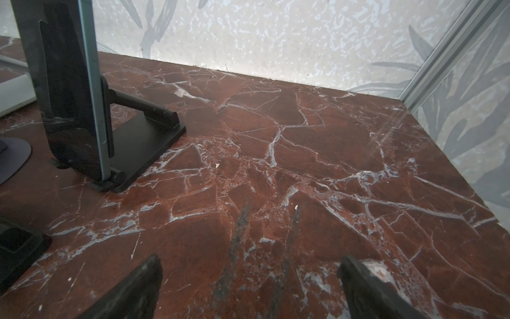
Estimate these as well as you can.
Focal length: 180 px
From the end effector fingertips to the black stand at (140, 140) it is 19.9 cm.
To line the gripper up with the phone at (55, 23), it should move 12.5 cm left and 11.0 cm up.
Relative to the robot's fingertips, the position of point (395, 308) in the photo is lower.
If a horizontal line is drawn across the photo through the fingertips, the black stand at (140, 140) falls above it.
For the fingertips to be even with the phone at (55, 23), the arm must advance 8.4 cm.
